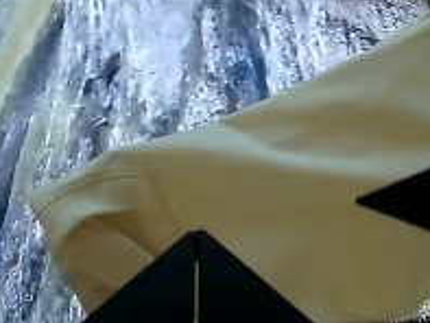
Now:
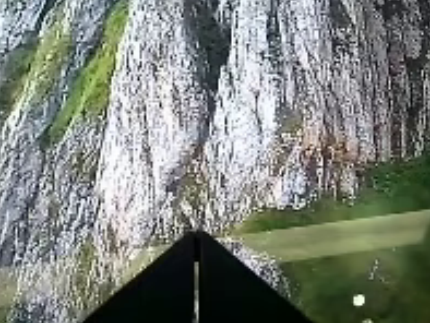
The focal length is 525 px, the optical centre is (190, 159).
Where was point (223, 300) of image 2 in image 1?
on the gripper
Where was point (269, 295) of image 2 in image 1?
on the gripper
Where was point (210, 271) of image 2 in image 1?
on the gripper
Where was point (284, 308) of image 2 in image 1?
on the gripper
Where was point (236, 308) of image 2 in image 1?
on the gripper
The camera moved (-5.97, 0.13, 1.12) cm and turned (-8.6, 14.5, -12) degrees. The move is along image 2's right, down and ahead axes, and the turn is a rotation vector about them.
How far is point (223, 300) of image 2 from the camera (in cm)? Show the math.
Same point in image 1: it moves with the camera, so can't triangulate
Depth: about 11.2 cm
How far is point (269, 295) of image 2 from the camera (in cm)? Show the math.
Same point in image 1: it moves with the camera, so can't triangulate
Depth: about 11.3 cm
